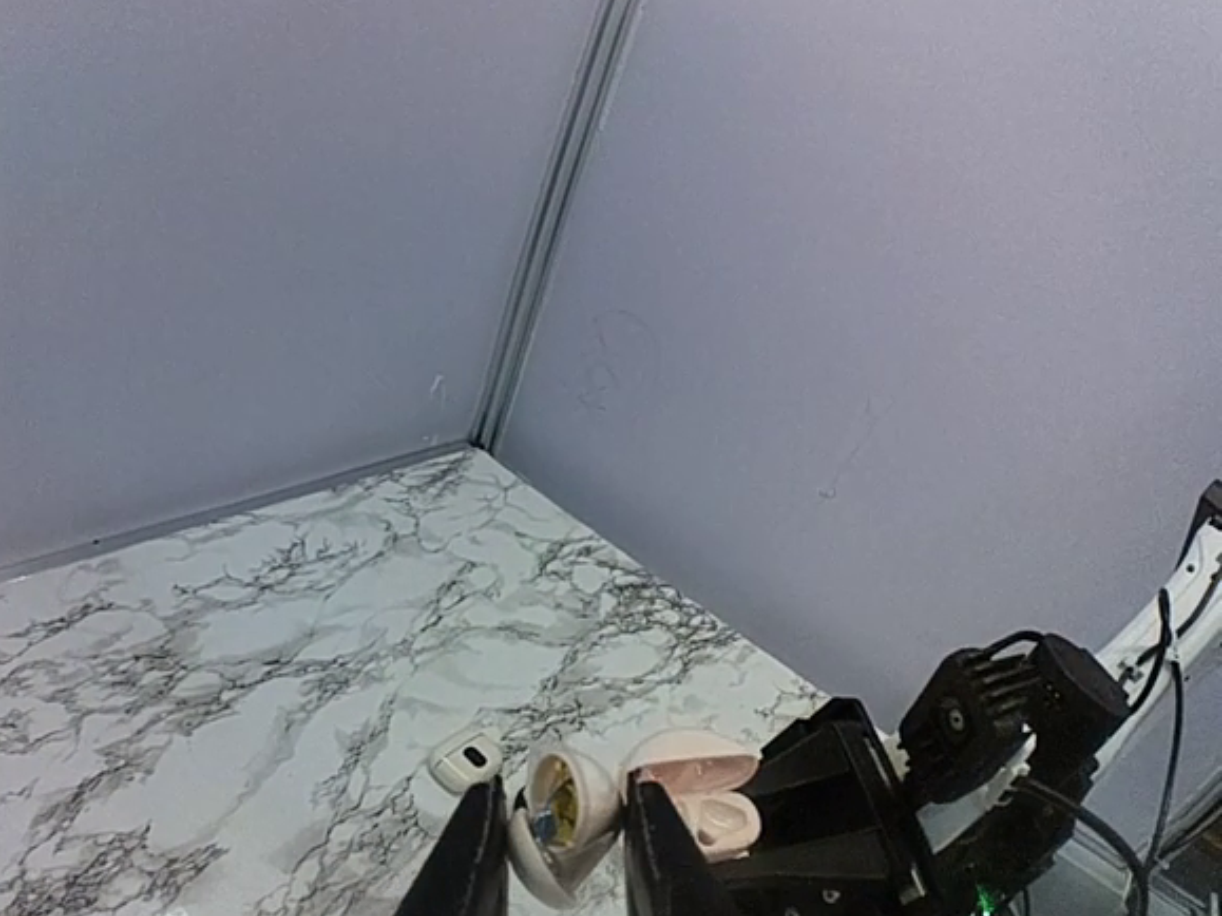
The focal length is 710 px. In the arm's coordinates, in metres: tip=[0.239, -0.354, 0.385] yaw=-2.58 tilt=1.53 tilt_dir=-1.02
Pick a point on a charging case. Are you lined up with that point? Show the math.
Charging case: at (699, 767)
Where the gripper would land if it went straight down: (566, 813)
Offset right in the image ≈ 0.066 m
Offset up in the image ≈ 0.075 m
Image right, in the arm's axes = (cos(yaw), sin(yaw)) = (cos(-2.58), sin(-2.58)) = (-0.846, -0.533)
Image up, in the arm's axes = (-sin(yaw), cos(yaw)) = (0.533, -0.846)
Move = offset right × image right + offset up × image up = 0.066 × (-0.846, -0.533) + 0.075 × (0.533, -0.846) = (-0.016, -0.099) m
Target = tip + move = (0.239, -0.354) + (-0.016, -0.099) = (0.223, -0.453) m
Distance to move = √((-0.016)² + (-0.099)²) = 0.100 m
Lined up (within 0.02 m)? 0.100 ≥ 0.02, so no
